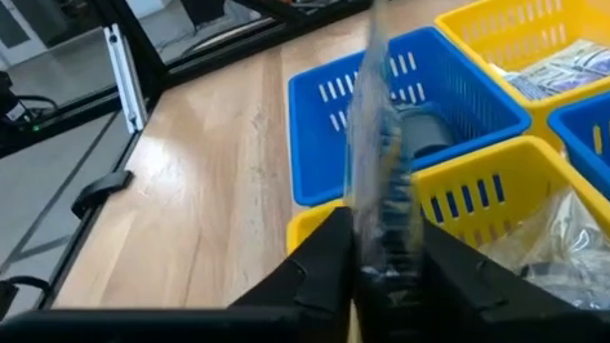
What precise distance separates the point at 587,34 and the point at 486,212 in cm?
20.2

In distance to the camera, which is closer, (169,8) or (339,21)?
(339,21)

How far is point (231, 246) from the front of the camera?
28.0 cm

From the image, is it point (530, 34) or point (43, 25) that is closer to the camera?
point (530, 34)

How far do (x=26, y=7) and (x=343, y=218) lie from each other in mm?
5793

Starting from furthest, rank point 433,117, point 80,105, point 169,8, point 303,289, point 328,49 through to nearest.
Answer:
1. point 169,8
2. point 80,105
3. point 328,49
4. point 433,117
5. point 303,289

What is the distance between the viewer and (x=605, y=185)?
0.137m

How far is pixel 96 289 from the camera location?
0.302 meters

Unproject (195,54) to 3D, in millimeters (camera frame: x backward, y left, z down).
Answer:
(-631, 164, -176)

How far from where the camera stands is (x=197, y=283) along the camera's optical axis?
0.266m

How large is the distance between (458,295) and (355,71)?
0.262 metres

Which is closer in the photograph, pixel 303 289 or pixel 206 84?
pixel 303 289

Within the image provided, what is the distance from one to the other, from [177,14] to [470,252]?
16.515 feet

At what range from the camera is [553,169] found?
0.153 m

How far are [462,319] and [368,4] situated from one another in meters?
0.557

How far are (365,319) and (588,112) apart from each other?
150 millimetres

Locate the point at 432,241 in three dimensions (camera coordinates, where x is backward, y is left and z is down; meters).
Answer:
(-0.082, -0.025, 0.014)

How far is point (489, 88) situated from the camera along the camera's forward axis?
0.685 feet

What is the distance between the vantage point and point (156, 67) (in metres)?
0.595

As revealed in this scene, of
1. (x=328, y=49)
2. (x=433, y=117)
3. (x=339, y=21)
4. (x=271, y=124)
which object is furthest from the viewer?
(x=339, y=21)

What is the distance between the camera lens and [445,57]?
269 millimetres

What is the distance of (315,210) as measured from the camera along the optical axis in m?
0.183

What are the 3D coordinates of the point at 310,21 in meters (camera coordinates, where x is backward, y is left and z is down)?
(-0.566, -0.008, -0.207)
